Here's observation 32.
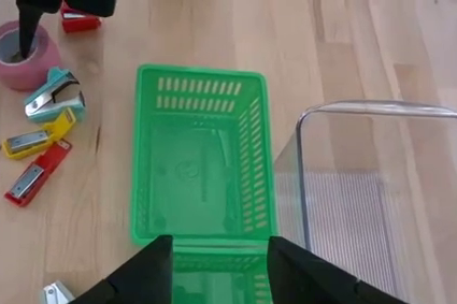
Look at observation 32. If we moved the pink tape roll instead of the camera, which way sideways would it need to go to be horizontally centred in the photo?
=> right
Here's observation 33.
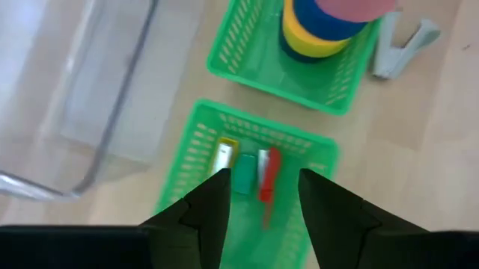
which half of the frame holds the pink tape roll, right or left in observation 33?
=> right
